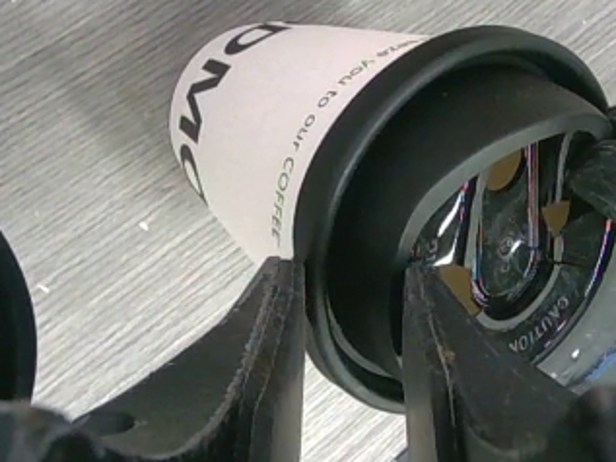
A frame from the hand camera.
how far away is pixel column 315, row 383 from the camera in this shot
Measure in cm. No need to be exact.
Roughly 31 centimetres.
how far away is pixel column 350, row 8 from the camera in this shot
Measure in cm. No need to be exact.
Roughly 26 centimetres.
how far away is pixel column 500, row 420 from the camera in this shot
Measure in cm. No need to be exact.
Roughly 7 centimetres.
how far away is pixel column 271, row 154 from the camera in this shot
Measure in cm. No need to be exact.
Roughly 16 centimetres.
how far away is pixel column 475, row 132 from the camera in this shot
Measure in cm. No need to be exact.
Roughly 14 centimetres.
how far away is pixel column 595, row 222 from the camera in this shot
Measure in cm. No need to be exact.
Roughly 17 centimetres.
